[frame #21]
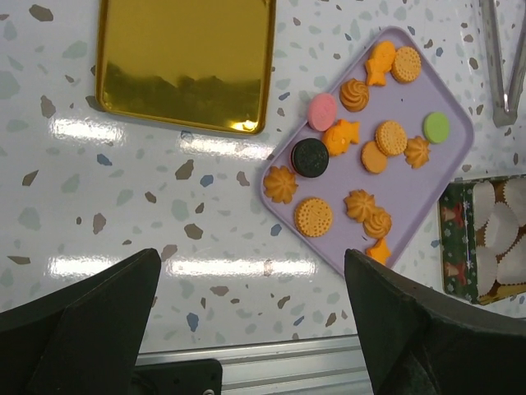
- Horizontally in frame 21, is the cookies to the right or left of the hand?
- right
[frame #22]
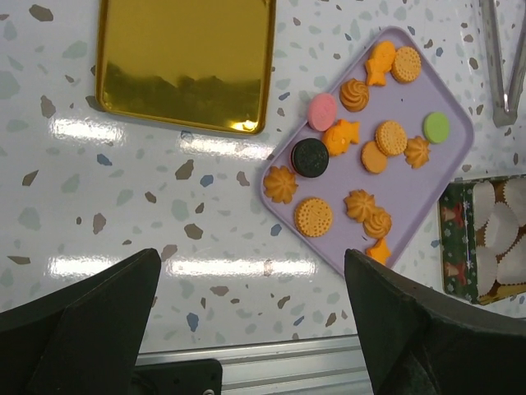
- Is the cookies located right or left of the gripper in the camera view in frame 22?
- right
